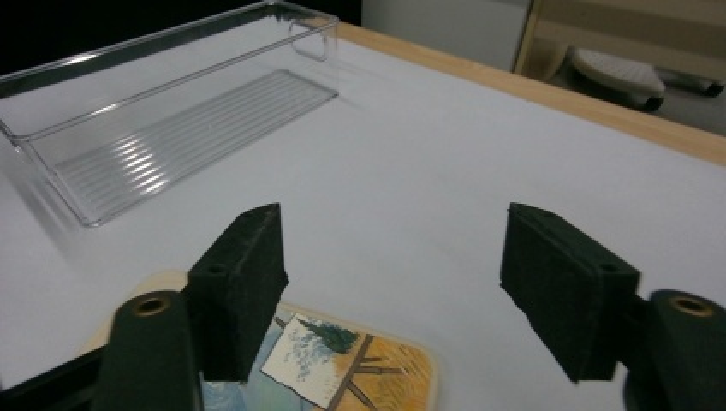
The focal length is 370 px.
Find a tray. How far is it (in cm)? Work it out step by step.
Pixel: (112, 149)
Edges: (28, 157), (336, 68)
Size in pixels = sqrt((336 - 28)**2 + (157 - 68)**2) = 321 px
Actual size ~ 25.0 cm
Distance from the camera = focal length * actual size / size in pixels = 370 * 25.0 / 321 = 28.8 cm
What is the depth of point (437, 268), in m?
0.226
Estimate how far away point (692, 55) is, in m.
1.077
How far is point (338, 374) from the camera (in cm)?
16.9
